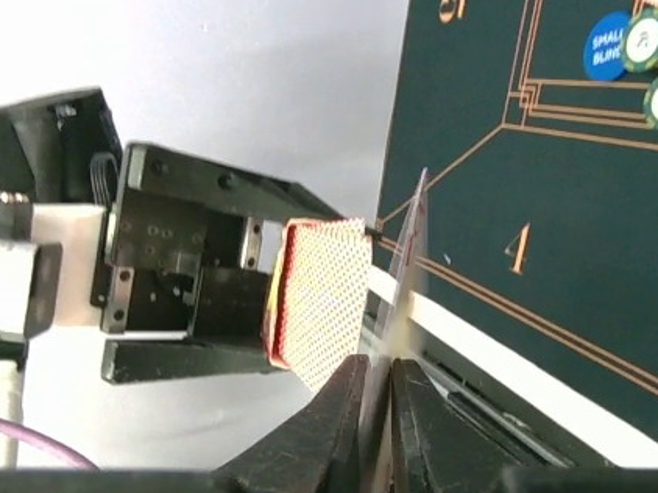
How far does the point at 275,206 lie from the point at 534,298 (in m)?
0.287

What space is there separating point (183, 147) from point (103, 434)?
363 millimetres

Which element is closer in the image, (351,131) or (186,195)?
(186,195)

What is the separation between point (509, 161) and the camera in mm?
542

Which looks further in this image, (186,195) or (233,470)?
(186,195)

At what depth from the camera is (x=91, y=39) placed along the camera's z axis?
657mm

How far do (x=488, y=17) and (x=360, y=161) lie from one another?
25.7 centimetres

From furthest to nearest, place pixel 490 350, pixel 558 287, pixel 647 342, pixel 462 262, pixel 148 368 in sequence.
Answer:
pixel 462 262, pixel 490 350, pixel 558 287, pixel 647 342, pixel 148 368

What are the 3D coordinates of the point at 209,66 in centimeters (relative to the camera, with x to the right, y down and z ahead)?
(-12.8, -19.5, 70.0)

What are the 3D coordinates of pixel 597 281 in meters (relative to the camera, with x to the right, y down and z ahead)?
(0.201, 0.026, 0.441)

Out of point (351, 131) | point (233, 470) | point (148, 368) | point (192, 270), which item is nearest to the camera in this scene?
point (233, 470)

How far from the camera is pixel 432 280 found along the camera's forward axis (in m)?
0.652

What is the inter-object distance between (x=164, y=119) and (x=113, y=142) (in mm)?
334

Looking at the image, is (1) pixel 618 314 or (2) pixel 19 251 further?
(1) pixel 618 314

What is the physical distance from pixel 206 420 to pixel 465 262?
1.389ft

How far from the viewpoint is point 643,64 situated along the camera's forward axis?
1.299 feet

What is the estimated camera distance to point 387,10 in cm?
75.0

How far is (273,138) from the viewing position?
0.743m

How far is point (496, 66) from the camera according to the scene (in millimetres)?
565

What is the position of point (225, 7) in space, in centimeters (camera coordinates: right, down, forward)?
(-11.0, -25.6, 69.2)

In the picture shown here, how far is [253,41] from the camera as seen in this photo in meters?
0.709

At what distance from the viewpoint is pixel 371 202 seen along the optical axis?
2.636ft

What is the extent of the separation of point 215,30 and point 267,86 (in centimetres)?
7.9
